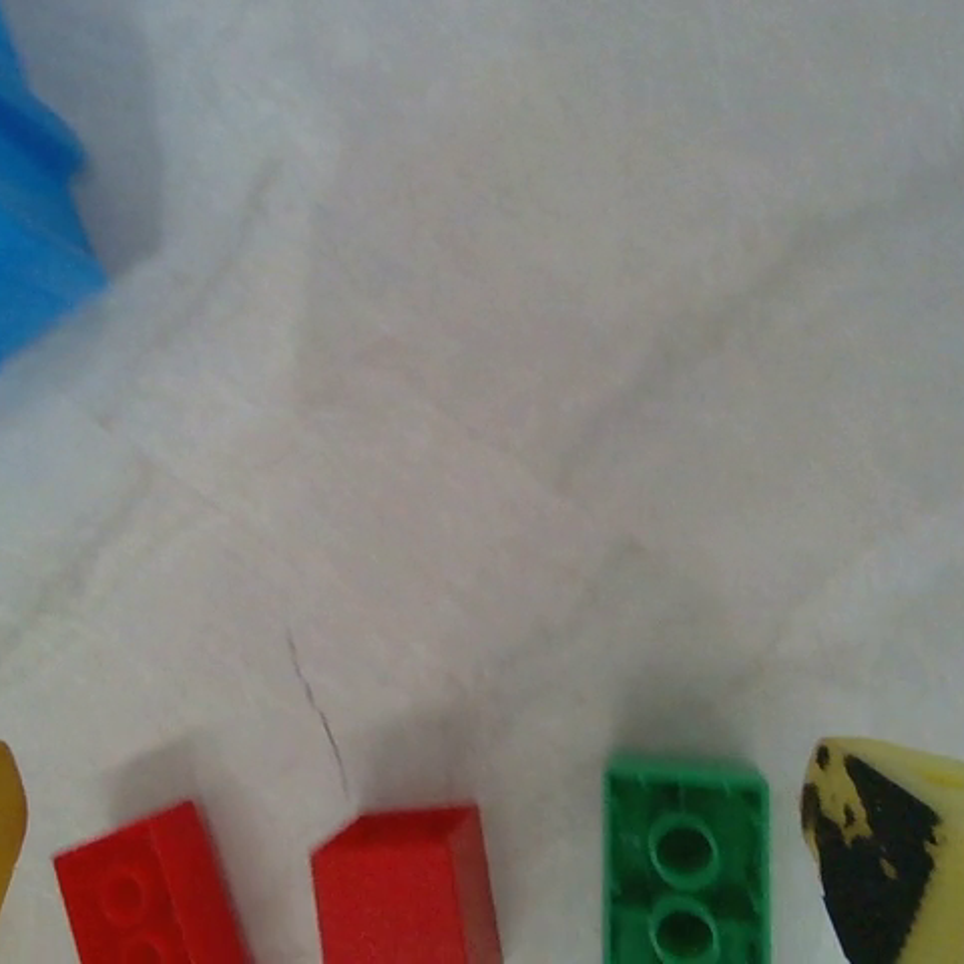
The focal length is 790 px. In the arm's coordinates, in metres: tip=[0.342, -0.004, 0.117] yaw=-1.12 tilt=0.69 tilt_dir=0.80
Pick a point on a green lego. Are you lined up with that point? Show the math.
Green lego: pixel (685, 822)
Spot straight below the gripper: (529, 703)
Gap right in the picture ~ 0.033 m
Gap up in the picture ~ -0.021 m
Picture right, in the arm's axes = (cos(yaw), sin(yaw)) = (cos(-1.12), sin(-1.12)) = (0.436, -0.900)
Picture up, in the arm's axes = (-sin(yaw), cos(yaw)) = (0.900, 0.436)
Move = gap right * picture right + gap up * picture up = 0.033 * (0.436, -0.900) + (-0.021) * (0.900, 0.436) = (-0.005, -0.039) m
Target = tip + move = (0.342, -0.004) + (-0.005, -0.039) = (0.337, -0.043) m
Length of the move = sqrt((-0.005)**2 + (-0.039)**2) = 0.039 m
Lined up (within 0.02 m)? 0.039 >= 0.02, so no
